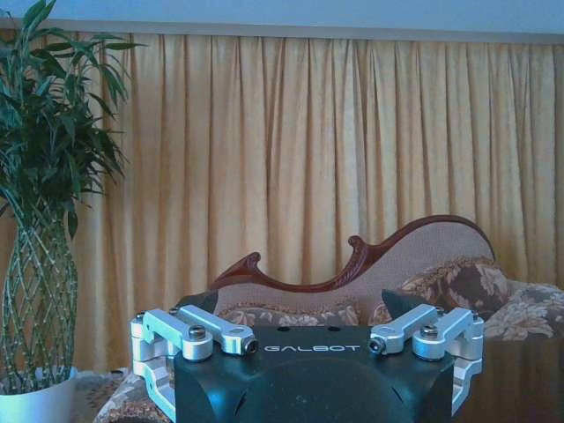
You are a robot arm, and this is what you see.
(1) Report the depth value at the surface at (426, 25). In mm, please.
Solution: 2189 millimetres or so.
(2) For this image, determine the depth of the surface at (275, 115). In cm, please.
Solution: It's 242 centimetres away.
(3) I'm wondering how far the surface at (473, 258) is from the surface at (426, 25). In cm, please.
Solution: Close to 150 centimetres.
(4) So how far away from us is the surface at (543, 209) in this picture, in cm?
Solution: Approximately 260 centimetres.
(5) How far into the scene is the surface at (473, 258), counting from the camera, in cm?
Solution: 171 centimetres.
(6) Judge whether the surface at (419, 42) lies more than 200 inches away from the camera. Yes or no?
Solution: no
